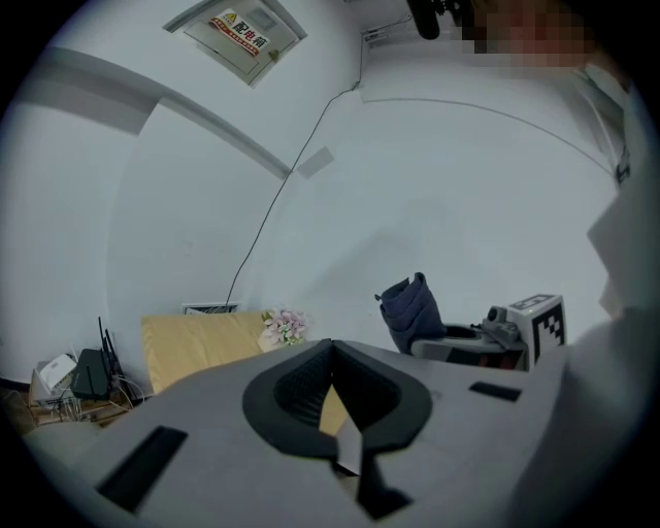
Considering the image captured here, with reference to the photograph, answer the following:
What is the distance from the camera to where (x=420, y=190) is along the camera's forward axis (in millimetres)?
538

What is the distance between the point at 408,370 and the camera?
2.44 inches

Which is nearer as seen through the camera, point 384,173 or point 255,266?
point 384,173

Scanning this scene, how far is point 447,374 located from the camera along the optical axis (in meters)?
0.050

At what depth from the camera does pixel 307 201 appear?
80.2cm

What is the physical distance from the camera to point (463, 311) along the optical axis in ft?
1.394

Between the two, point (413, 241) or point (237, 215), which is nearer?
point (413, 241)

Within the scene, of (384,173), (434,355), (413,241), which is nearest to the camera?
(434,355)

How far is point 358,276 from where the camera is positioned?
62.5 cm

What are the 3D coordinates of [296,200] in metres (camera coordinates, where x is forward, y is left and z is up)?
(0.837, 0.188, 0.358)

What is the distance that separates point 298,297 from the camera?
2.496 feet

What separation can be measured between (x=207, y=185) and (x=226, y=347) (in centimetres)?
61.7

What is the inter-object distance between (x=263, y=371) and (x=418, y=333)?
151mm

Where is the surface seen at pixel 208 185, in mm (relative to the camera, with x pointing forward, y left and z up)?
(495, 486, 317)

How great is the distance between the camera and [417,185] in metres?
0.545

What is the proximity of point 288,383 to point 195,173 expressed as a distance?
2.417ft

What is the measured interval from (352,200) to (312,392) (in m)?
0.709

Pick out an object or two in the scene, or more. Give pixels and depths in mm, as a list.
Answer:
- cloth (413, 308): 142 mm
